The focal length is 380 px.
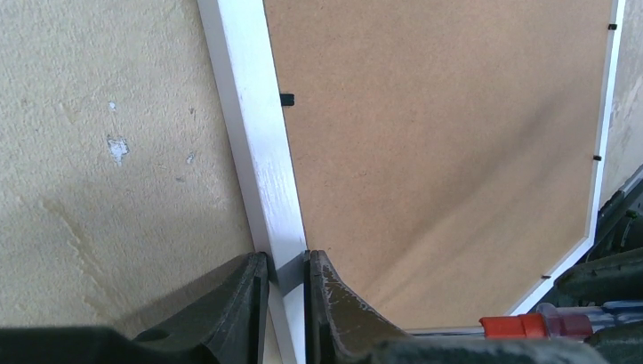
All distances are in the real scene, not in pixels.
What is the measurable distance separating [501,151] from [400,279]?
10.6 cm

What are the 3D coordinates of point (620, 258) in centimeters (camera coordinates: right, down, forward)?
(11.1, 2.8, 14.3)

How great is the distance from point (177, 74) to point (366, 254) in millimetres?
113

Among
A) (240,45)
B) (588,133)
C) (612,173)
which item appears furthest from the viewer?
(612,173)

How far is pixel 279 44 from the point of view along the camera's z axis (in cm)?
13.2

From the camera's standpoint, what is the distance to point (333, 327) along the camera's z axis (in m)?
0.078

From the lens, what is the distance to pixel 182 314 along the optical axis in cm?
8.4

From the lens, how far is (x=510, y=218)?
264 millimetres

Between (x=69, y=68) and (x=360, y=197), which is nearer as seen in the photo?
(x=69, y=68)

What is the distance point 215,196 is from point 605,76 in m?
0.334

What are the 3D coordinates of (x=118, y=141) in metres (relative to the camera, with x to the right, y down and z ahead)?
(-0.061, -0.012, 0.112)

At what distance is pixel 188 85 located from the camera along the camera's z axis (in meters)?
0.123

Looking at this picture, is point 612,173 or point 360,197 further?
point 612,173

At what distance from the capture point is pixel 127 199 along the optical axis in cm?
11.6

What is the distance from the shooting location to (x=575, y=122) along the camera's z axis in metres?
0.300

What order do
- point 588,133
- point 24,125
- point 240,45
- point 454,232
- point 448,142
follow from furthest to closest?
point 588,133, point 454,232, point 448,142, point 240,45, point 24,125

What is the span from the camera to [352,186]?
16.6 cm

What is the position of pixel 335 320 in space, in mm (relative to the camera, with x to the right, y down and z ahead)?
(3, 30, 82)

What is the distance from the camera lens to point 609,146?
1.288 ft

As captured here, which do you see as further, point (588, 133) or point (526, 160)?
point (588, 133)

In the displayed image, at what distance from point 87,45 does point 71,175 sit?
0.120ft

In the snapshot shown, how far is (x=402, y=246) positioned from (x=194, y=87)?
127 millimetres

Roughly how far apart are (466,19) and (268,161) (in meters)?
0.130
